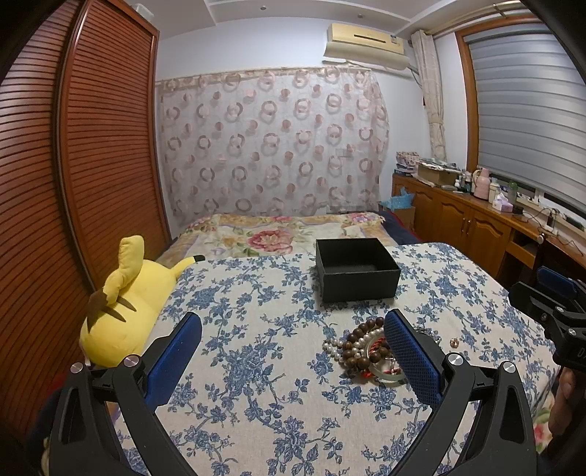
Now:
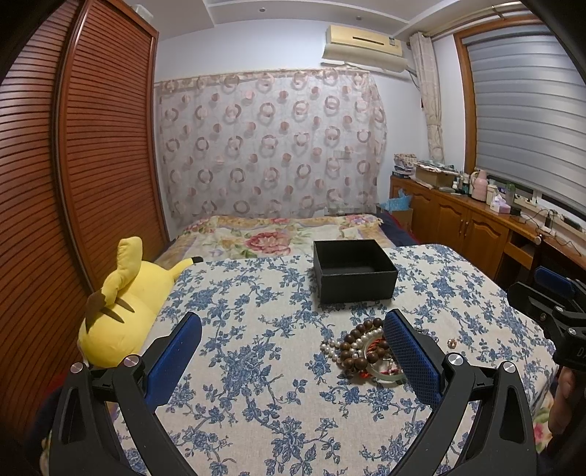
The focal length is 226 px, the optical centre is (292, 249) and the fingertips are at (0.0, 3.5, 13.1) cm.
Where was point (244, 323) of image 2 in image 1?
[246, 322]
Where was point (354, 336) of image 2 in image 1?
[357, 335]
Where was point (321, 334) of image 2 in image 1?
[323, 333]
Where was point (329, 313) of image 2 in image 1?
[332, 312]
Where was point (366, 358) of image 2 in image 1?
[368, 358]
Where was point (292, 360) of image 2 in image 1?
[295, 359]
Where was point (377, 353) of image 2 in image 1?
[379, 353]
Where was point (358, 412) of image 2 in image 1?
[360, 412]
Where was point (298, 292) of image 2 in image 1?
[300, 290]
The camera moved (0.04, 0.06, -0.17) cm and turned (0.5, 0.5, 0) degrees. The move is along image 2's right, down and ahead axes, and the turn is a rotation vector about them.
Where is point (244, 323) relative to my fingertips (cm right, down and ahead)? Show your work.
In image 1: (246, 322)
Lens distortion: small
Corrected for the turn = (246, 322) rotated by (-0.5, -0.5, 0) degrees = (244, 324)
Parallax in y = 324 - 323 = 1 px, too small to triangulate
Depth: about 32.4 cm
Right of the camera: about -7.3 cm
Down from the camera: about 11.2 cm
Offset = (right, down, depth) - fingertips = (-7.3, 11.2, 32.4) - (0.0, 3.5, 13.1) = (-7.3, 7.7, 19.3) cm
If I closed now, would that point be between the fingertips? no
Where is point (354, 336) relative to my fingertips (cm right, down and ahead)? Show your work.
In image 1: (357, 335)
Lens distortion: small
Corrected for the turn = (357, 335) rotated by (-0.5, -0.5, 0) degrees = (355, 337)
Parallax in x = 355 - 354 = 1 px, too small to triangulate
Depth: about 27.3 cm
Right of the camera: about 8.1 cm
Down from the camera: about 11.5 cm
Offset = (right, down, depth) - fingertips = (8.1, 11.5, 27.3) - (0.0, 3.5, 13.1) = (8.1, 8.0, 14.2) cm
If I closed now, would that point be between the fingertips? no
